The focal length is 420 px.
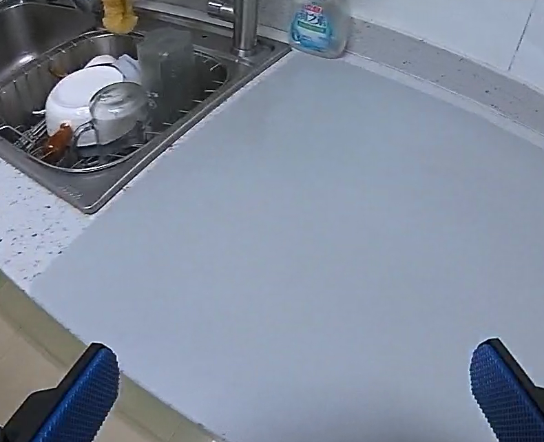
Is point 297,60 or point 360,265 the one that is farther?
point 297,60

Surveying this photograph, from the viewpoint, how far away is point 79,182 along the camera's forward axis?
39.5 centimetres

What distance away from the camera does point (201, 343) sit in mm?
298

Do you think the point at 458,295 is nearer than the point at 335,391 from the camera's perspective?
No

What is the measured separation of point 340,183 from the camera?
1.368 feet

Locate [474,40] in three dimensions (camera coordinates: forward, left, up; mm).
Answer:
(503, -280, 255)

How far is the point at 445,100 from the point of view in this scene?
0.548 m

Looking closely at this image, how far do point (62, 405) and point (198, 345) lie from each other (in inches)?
8.87

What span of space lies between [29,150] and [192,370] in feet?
1.097

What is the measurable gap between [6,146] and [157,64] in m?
0.216

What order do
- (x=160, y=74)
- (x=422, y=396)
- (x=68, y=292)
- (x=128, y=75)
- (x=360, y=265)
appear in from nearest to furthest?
(x=422, y=396) → (x=68, y=292) → (x=360, y=265) → (x=160, y=74) → (x=128, y=75)

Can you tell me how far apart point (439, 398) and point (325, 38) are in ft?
1.613

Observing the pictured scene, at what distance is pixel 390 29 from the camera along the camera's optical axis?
553 millimetres

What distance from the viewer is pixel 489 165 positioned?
458mm

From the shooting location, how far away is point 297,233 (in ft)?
1.223

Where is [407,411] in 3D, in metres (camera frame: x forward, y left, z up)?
(0.271, -0.096, -0.137)

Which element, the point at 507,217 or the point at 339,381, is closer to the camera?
the point at 339,381

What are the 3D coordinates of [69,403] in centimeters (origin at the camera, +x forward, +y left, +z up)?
(8.0, 4.5, -4.0)

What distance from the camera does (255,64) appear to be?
1.841ft

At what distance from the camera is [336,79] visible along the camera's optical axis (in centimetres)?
55.3

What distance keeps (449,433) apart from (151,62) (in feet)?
1.696

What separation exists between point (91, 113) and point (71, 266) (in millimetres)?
223

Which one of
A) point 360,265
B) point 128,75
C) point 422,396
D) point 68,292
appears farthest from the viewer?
point 128,75
